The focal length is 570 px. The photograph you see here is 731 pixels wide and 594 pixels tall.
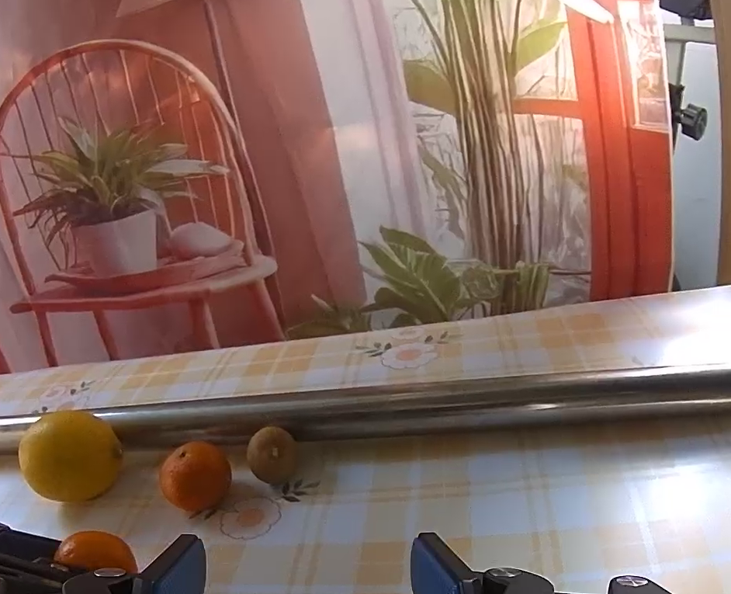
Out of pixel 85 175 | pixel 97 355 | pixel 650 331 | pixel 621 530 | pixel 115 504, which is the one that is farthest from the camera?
pixel 97 355

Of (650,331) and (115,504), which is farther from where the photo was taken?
(650,331)

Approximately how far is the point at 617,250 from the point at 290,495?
51.4 cm

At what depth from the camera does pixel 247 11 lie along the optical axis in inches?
23.81

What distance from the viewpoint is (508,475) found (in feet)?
0.868

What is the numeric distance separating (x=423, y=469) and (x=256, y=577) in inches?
3.86

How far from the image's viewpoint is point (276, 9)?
1.968 feet

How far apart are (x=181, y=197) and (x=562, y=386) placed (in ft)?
1.898

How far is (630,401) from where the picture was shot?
0.275 meters

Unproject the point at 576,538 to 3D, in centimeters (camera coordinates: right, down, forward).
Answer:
(9.2, 9.8, 22.0)

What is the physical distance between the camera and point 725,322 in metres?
0.365

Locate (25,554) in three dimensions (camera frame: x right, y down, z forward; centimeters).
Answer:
(-14.8, 10.7, 20.3)

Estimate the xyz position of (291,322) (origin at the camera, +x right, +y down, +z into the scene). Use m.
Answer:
(-0.099, 0.034, 0.780)

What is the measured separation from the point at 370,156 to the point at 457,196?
109mm

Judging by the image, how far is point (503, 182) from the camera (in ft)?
2.113

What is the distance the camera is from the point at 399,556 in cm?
23.1

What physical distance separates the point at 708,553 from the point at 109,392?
416mm

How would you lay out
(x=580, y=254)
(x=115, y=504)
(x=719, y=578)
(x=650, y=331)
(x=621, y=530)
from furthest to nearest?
1. (x=580, y=254)
2. (x=650, y=331)
3. (x=115, y=504)
4. (x=621, y=530)
5. (x=719, y=578)

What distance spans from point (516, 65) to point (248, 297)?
44.9 cm

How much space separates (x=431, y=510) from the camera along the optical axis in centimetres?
25.3

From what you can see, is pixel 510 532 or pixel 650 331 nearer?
pixel 510 532

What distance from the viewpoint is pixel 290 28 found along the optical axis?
609mm

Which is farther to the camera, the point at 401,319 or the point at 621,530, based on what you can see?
the point at 401,319
